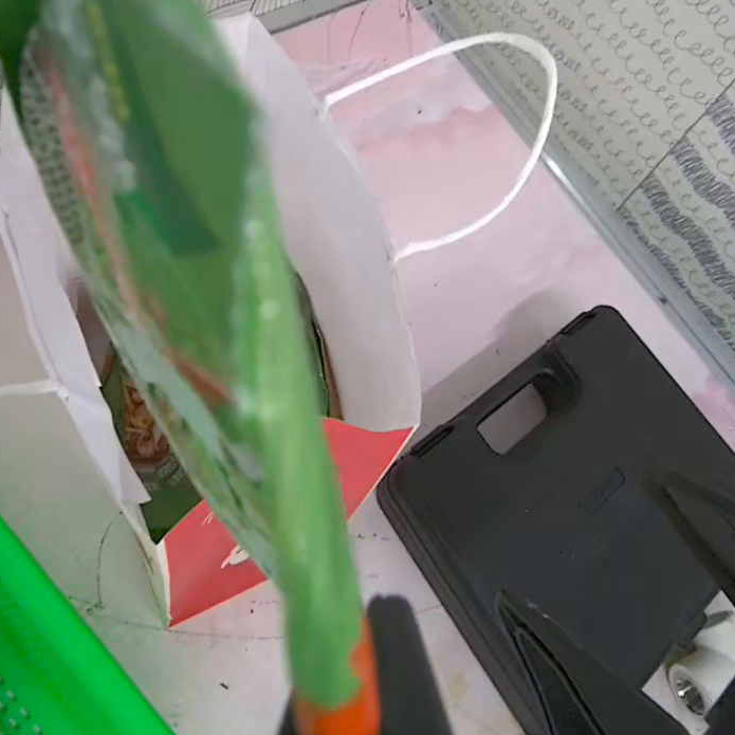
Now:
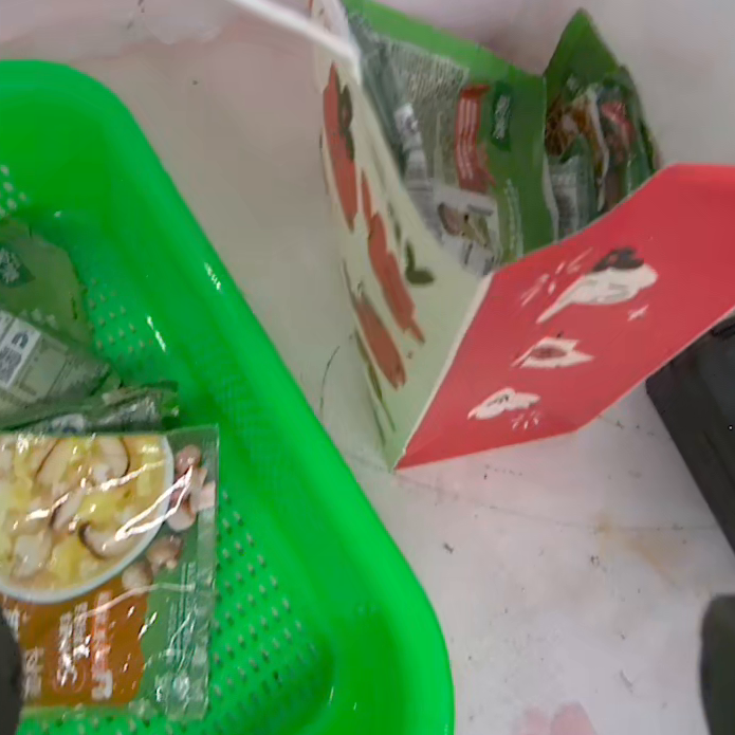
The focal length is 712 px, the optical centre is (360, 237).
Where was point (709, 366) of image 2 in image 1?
[412, 477]
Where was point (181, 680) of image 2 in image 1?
out of view
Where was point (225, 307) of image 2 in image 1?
out of view
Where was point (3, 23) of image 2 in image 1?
out of view
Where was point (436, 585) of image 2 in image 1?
[216, 722]
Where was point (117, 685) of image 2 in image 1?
out of view
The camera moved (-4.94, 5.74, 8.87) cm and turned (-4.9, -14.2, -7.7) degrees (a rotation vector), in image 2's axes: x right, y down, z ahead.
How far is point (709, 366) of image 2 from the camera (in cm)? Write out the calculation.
Match in image 1: (412, 477)
Lens distortion: small, but non-square pixels can throw off triangulation
Depth by eye ≈ 36.2 cm
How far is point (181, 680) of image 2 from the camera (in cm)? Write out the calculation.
Match in image 1: out of view, so can't triangulate
Depth by eye ≈ 33.6 cm
